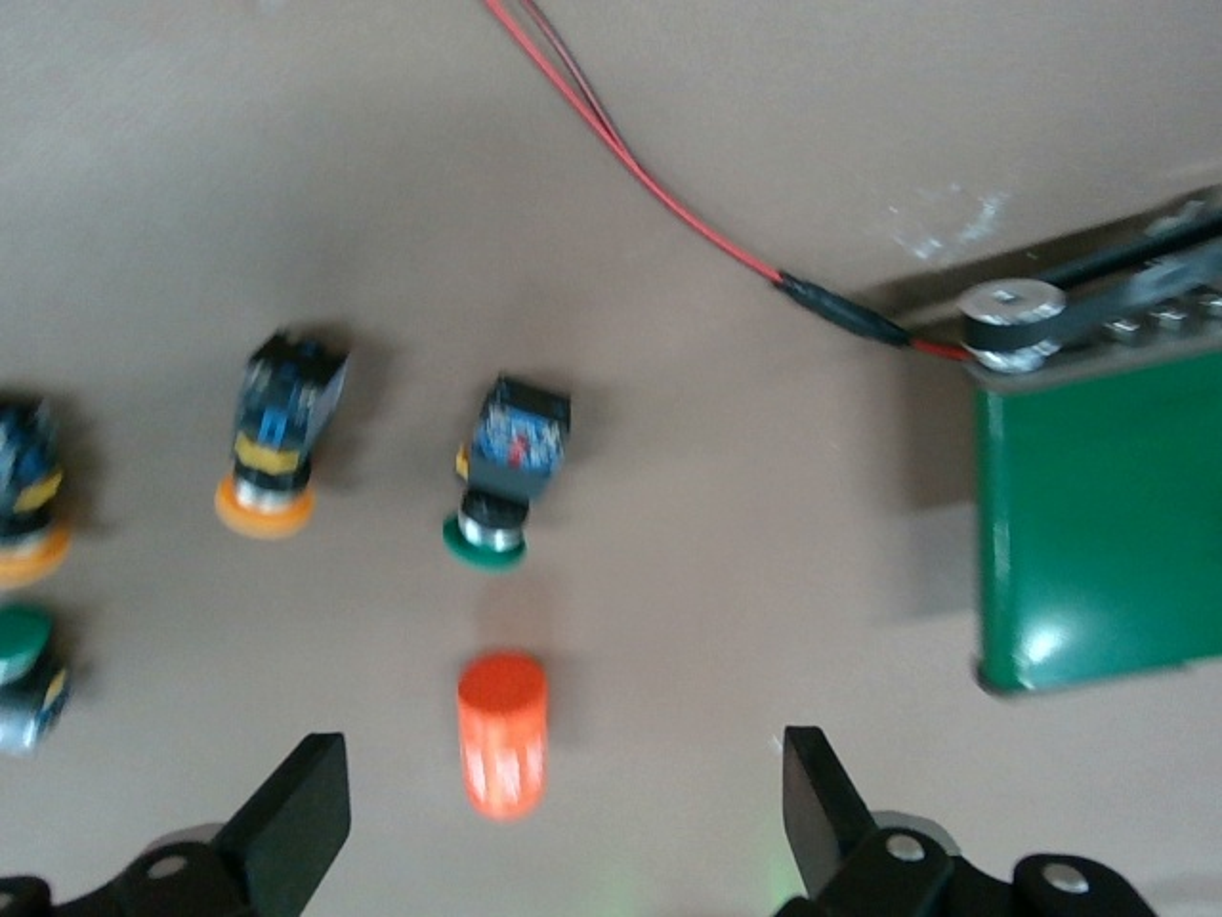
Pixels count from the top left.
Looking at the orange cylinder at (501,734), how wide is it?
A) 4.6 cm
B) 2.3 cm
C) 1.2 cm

A

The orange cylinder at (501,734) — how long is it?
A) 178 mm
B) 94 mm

B

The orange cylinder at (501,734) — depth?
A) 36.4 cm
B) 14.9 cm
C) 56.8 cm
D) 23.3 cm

A

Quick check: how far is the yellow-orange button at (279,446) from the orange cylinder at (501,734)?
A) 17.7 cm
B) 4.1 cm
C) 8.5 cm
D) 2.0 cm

A

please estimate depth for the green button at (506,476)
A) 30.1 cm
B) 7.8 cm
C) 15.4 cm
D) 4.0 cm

A

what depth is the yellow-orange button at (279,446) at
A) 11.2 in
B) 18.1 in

A

